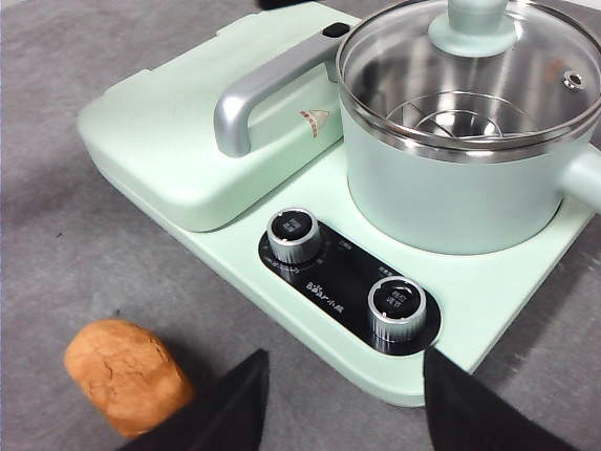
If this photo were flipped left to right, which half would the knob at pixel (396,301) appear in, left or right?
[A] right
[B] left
B
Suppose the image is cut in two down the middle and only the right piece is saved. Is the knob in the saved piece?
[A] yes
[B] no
A
